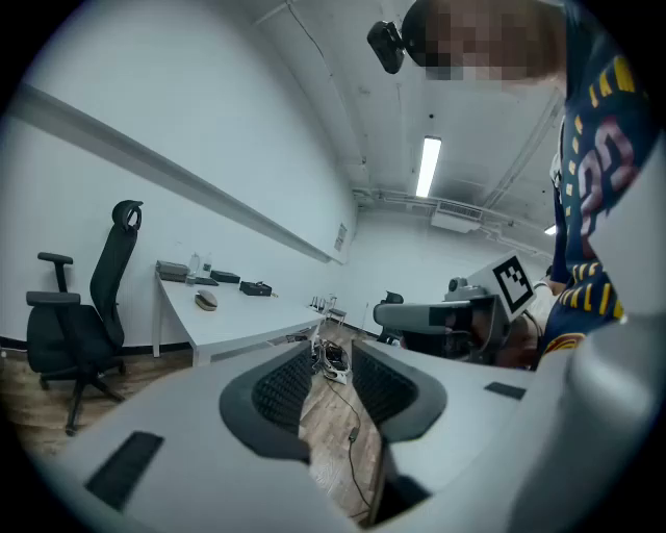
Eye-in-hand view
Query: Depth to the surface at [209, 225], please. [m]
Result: 1.125 m.
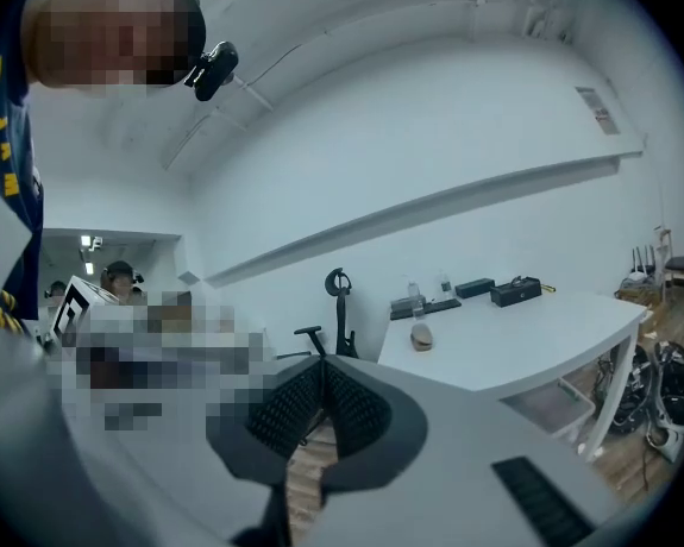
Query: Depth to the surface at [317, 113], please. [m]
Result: 1.287 m.
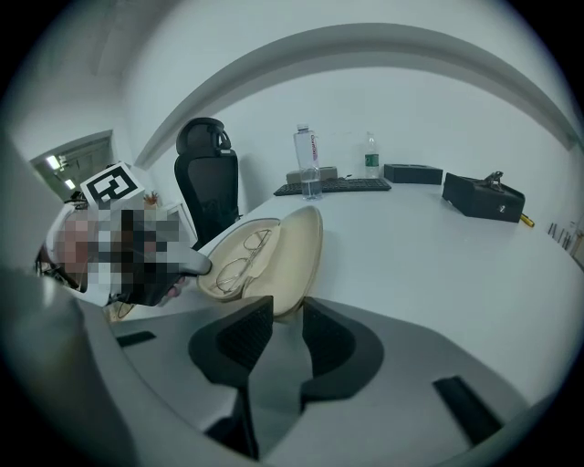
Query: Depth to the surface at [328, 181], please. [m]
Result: 0.554 m.
